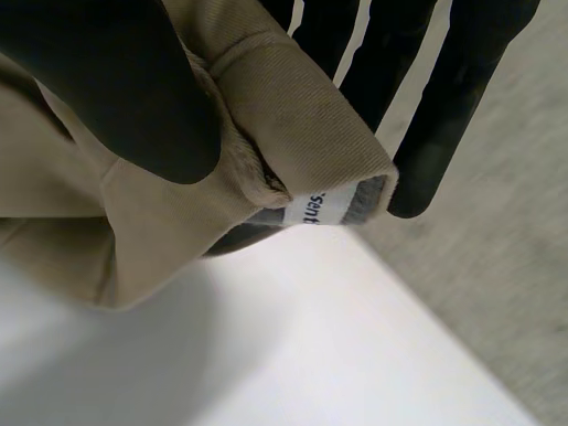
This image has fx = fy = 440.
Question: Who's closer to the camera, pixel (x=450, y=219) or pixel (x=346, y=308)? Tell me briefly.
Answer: It looks like pixel (x=346, y=308) is nearer.

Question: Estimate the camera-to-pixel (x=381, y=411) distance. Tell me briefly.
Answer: Maybe 35.5 cm.

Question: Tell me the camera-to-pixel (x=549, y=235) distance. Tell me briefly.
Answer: Its depth is about 52.4 cm.

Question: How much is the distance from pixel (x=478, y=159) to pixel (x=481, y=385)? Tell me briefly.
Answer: It comes to 27.4 cm.

